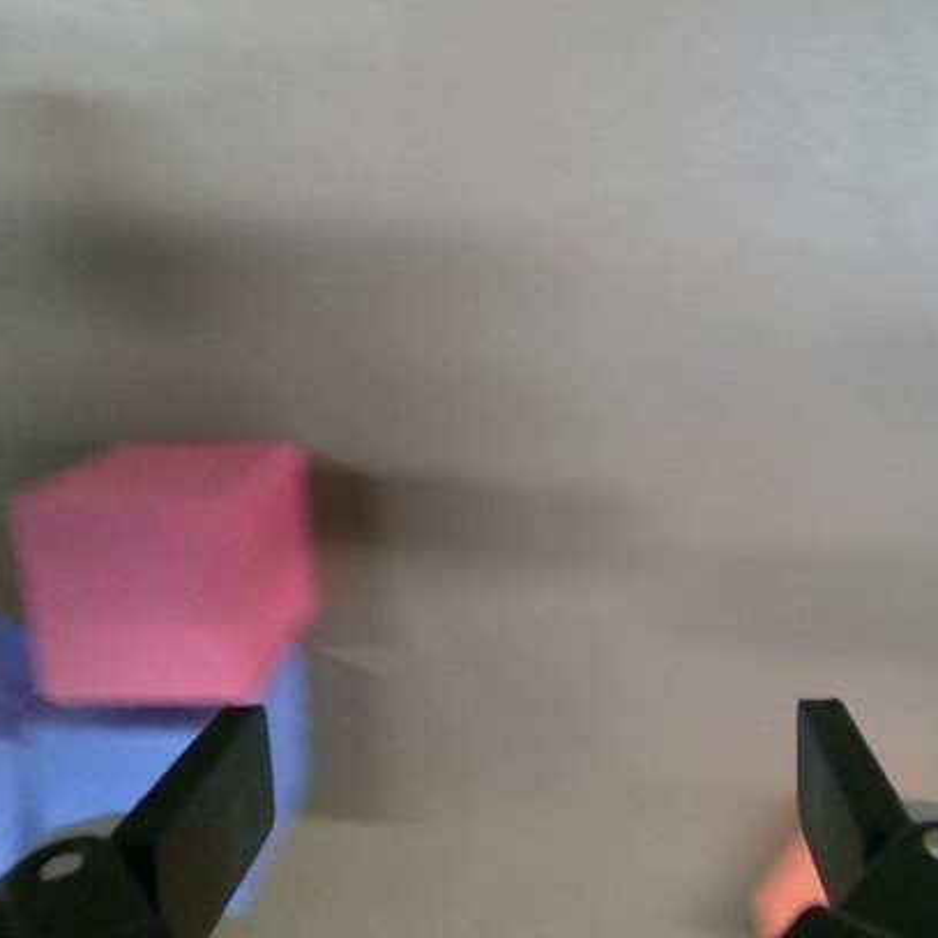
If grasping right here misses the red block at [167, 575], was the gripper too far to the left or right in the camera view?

Right

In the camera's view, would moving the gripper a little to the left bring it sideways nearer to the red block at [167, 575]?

Yes

